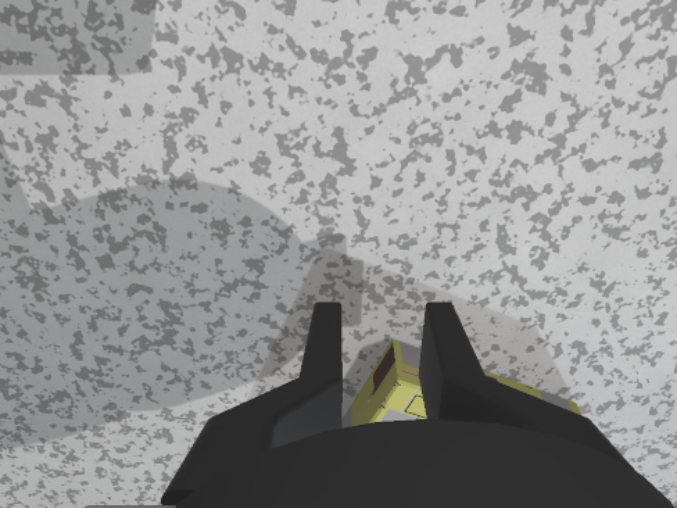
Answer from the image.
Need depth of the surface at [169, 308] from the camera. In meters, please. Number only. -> 0.170
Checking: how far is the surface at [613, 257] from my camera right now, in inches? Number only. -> 6.3
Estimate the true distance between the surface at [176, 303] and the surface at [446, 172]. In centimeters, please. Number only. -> 9.2
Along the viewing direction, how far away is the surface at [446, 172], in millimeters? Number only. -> 146
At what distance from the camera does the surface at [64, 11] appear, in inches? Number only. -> 4.9
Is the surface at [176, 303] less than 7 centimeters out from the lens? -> Nope.
